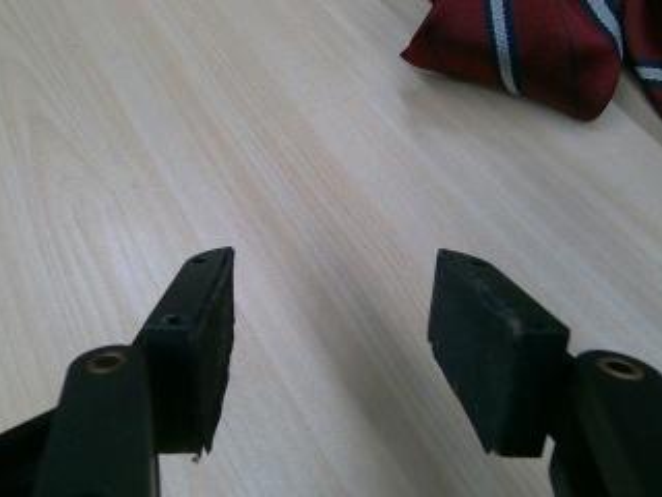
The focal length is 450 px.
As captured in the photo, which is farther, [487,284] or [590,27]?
[590,27]

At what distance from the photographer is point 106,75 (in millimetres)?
189

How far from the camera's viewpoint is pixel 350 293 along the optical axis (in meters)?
0.152

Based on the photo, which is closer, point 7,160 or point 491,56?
point 491,56

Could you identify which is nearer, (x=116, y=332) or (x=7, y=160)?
(x=116, y=332)

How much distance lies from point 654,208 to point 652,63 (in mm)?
45

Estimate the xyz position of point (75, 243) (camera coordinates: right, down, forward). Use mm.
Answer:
(-101, -2, 169)

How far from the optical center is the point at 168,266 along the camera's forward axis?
16.2 centimetres

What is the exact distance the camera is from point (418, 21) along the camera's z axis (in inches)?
6.93

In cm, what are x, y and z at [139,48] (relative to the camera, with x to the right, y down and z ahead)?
(-8.5, -8.8, 19.0)

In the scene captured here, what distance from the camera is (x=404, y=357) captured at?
0.473 ft

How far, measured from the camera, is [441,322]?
0.098 meters

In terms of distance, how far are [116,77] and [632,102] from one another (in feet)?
0.644

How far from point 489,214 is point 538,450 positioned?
90 mm

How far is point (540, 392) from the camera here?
74 millimetres

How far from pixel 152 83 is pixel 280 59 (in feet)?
0.184

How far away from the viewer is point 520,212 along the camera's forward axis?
5.98 inches
